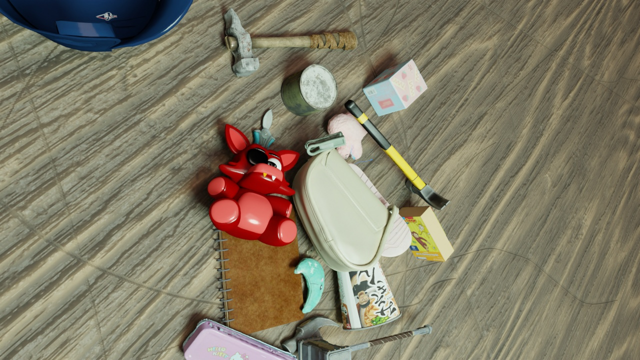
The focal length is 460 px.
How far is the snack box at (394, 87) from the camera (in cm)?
104.6
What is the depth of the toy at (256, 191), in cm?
79.9
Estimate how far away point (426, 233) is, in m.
1.041
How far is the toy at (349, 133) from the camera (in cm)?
98.9
